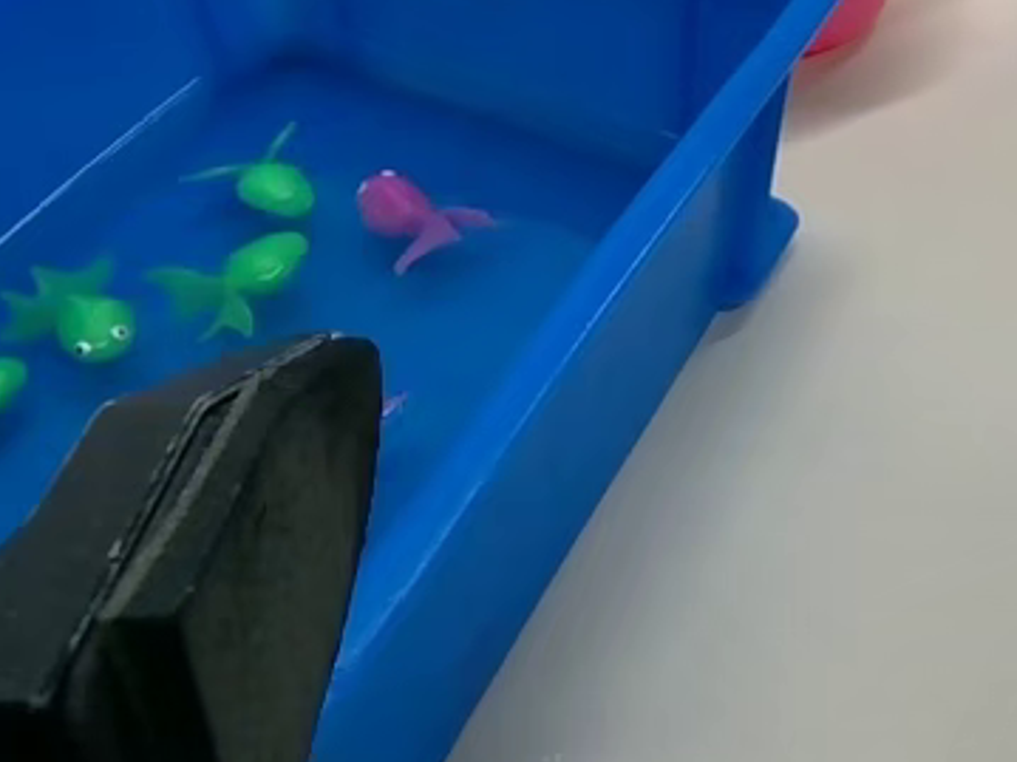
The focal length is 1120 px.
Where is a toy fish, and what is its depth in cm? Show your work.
Pixel: (92, 324)
Edge pixels: (12, 311), (131, 311)
Apparent span = 131 - 12 = 119 px
Physical span ≈ 2.9 cm
Depth = focal length × physical span / apparent span = 1120 × 2.9 / 119 = 27.3 cm
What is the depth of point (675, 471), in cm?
27.4
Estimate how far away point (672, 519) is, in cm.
26.7
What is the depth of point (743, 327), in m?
0.303
